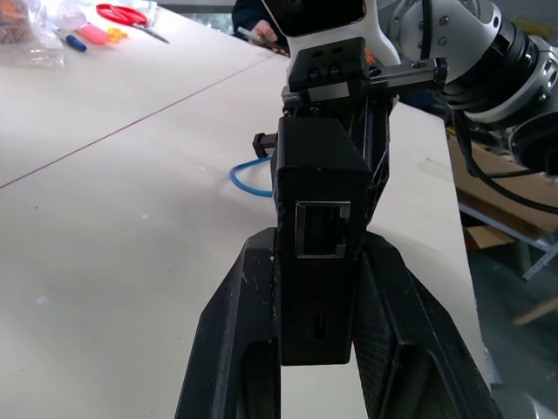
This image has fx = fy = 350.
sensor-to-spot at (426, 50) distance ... 20.4 cm
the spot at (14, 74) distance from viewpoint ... 34.4 cm
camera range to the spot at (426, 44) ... 20.2 cm
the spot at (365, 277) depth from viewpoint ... 7.8 cm
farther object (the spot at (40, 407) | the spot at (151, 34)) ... the spot at (151, 34)
